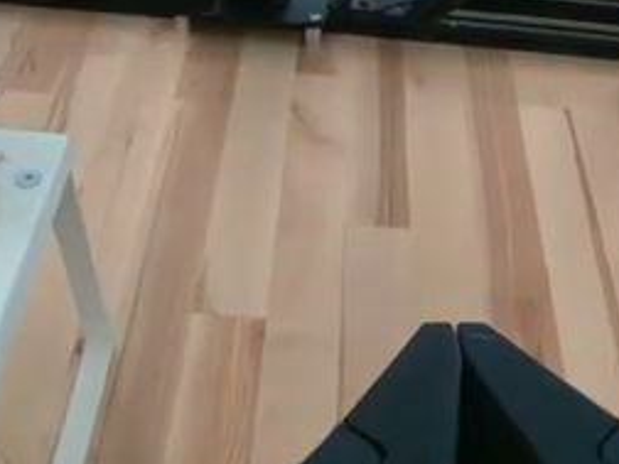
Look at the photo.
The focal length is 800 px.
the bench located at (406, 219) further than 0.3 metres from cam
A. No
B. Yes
B
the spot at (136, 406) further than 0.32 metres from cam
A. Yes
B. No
A
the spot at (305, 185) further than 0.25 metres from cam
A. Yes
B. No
A
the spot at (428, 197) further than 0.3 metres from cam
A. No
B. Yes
B
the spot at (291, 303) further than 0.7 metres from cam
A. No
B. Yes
A
